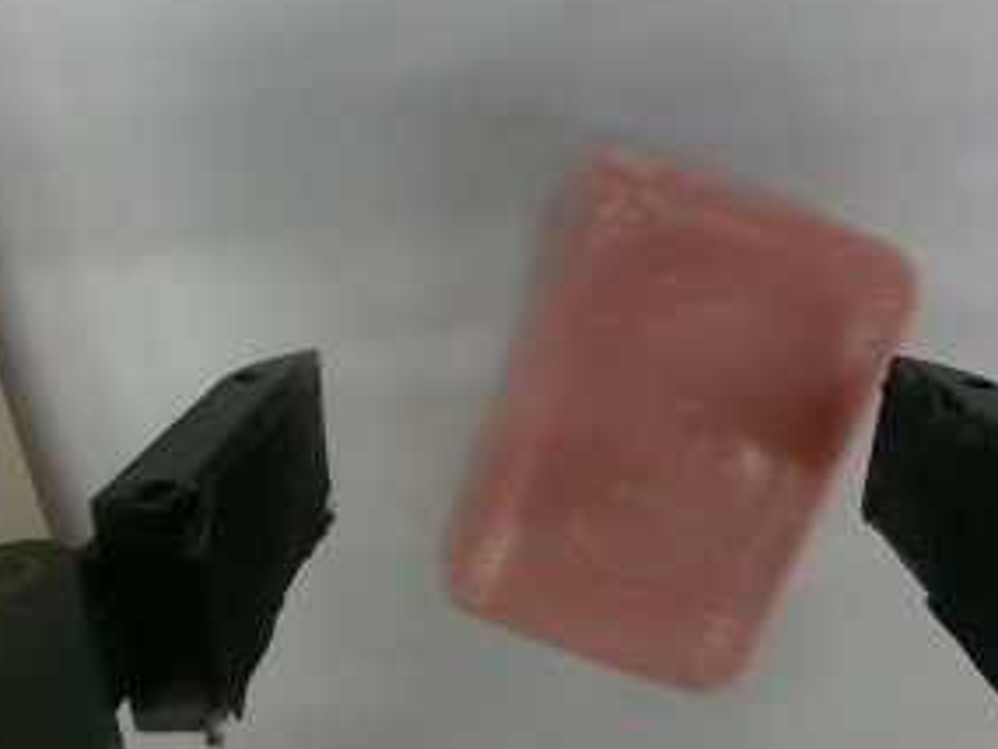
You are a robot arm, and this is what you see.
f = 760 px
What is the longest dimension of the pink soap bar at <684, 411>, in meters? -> 0.077 m
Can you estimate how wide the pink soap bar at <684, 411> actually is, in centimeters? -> 5.2 cm
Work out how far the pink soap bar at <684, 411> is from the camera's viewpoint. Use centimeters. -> 11.2 cm
